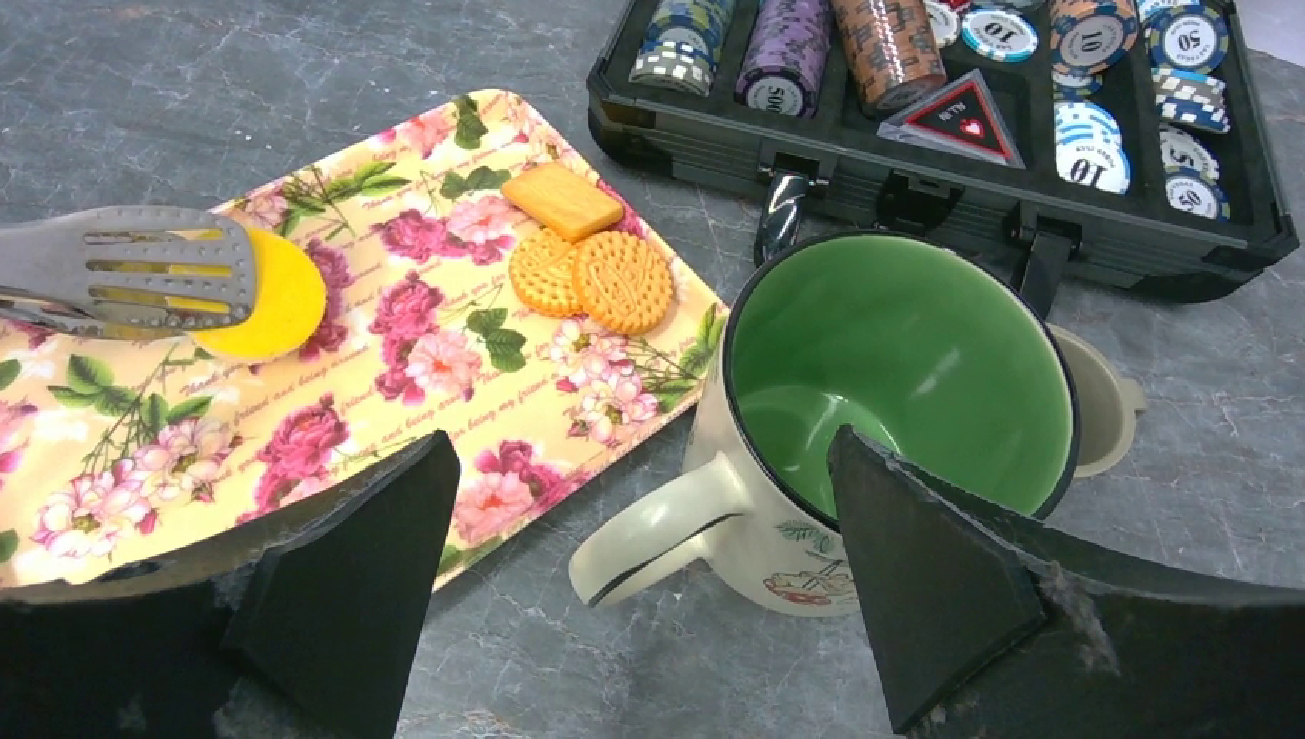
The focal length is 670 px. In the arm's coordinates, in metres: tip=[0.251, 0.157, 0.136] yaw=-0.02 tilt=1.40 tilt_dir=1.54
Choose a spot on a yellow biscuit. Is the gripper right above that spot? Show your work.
Yellow biscuit: at (622, 270)
Where the gripper would land: (635, 496)
Error right in the image ≈ -0.004 m
Error up in the image ≈ 0.127 m
Image right, in the arm's axes = (cos(yaw), sin(yaw)) = (cos(-0.02), sin(-0.02)) = (1.000, -0.020)
Image up, in the arm's axes = (-sin(yaw), cos(yaw)) = (0.020, 1.000)
Move = error right × image right + error up × image up = -0.004 × (1.000, -0.020) + 0.127 × (0.020, 1.000) = (-0.001, 0.127) m
Target = tip + move = (0.251, 0.157) + (-0.001, 0.127) = (0.250, 0.284) m
Length of the move = √((-0.001)² + 0.127²) = 0.127 m
Lined up (within 0.02 m)? 0.127 ≥ 0.02, so no
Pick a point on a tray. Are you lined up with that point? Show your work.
Tray: at (165, 442)
Where the gripper would land: (635, 496)
Error right in the image ≈ -0.188 m
Error up in the image ≈ 0.048 m
Image right, in the arm's axes = (cos(yaw), sin(yaw)) = (cos(-0.02), sin(-0.02)) = (1.000, -0.020)
Image up, in the arm's axes = (-sin(yaw), cos(yaw)) = (0.020, 1.000)
Move = error right × image right + error up × image up = -0.188 × (1.000, -0.020) + 0.048 × (0.020, 1.000) = (-0.187, 0.052) m
Target = tip + move = (0.251, 0.157) + (-0.187, 0.052) = (0.064, 0.209) m
Length of the move = √((-0.187)² + 0.052²) = 0.194 m
Lined up (within 0.02 m)? 0.194 ≥ 0.02, so no
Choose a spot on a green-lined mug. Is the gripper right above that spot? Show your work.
Green-lined mug: at (881, 339)
Where the gripper would land: (635, 496)
Error right in the image ≈ 0.092 m
Error up in the image ≈ 0.072 m
Image right, in the arm's axes = (cos(yaw), sin(yaw)) = (cos(-0.02), sin(-0.02)) = (1.000, -0.020)
Image up, in the arm's axes = (-sin(yaw), cos(yaw)) = (0.020, 1.000)
Move = error right × image right + error up × image up = 0.092 × (1.000, -0.020) + 0.072 × (0.020, 1.000) = (0.093, 0.070) m
Target = tip + move = (0.251, 0.157) + (0.093, 0.070) = (0.344, 0.227) m
Length of the move = √(0.093² + 0.070²) = 0.116 m
Lined up (within 0.02 m)? 0.116 ≥ 0.02, so no
